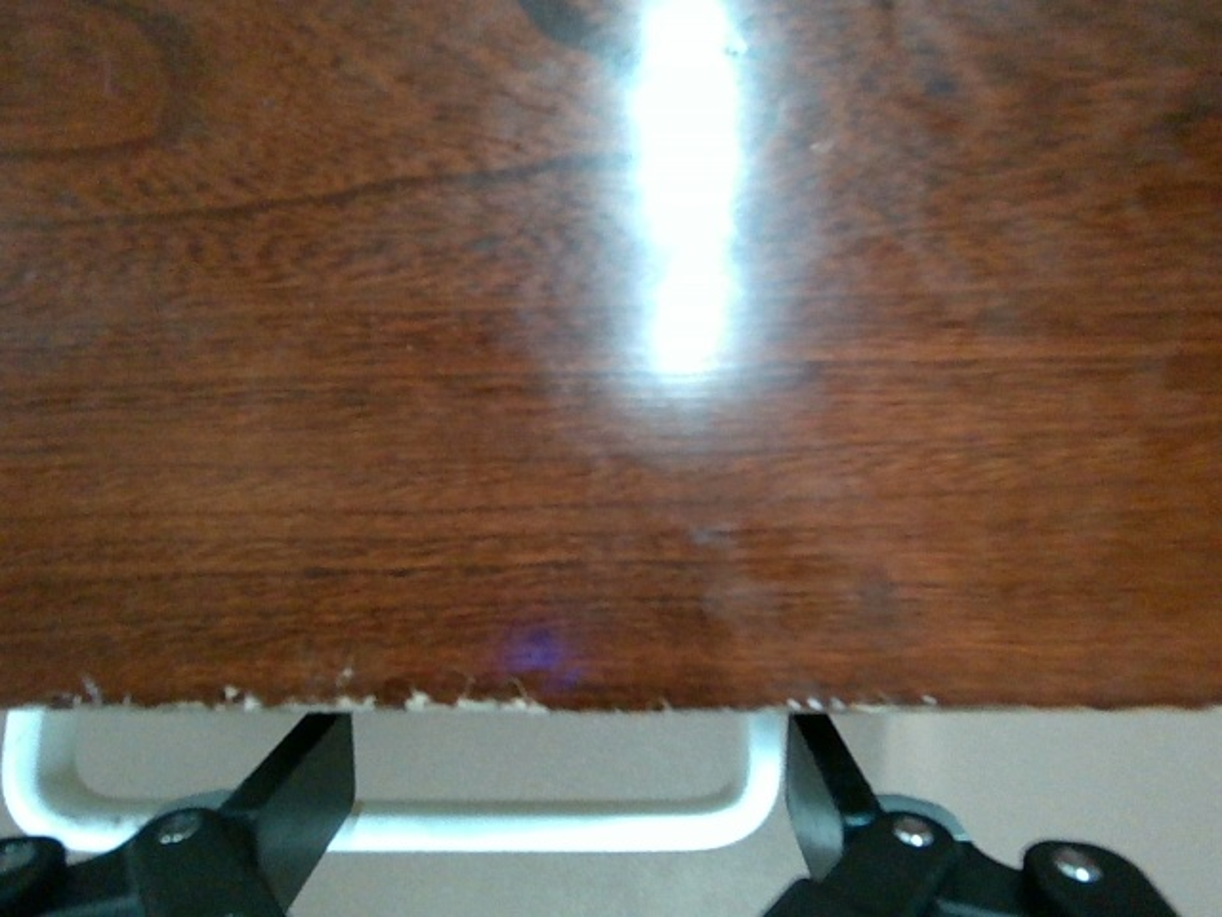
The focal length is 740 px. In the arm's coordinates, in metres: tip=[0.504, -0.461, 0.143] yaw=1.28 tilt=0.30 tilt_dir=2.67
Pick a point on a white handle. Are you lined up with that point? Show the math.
White handle: at (48, 797)
Spot straight below the gripper: (572, 726)
Gap right in the image: about -0.112 m
Gap up in the image: about -0.007 m
Image right, in the arm's axes = (cos(yaw), sin(yaw)) = (cos(1.28), sin(1.28)) = (0.287, 0.958)
Image up, in the arm's axes = (-sin(yaw), cos(yaw)) = (-0.958, 0.287)
Move = gap right * image right + gap up * image up = -0.112 * (0.287, 0.958) + (-0.007) * (-0.958, 0.287) = (-0.025, -0.109) m
Goal = tip + move = (0.504, -0.461) + (-0.025, -0.109) = (0.479, -0.570) m
Length of the move = sqrt((-0.025)^2 + (-0.109)^2) = 0.112 m
Lined up (within 0.02 m)? 0.112 >= 0.02, so no
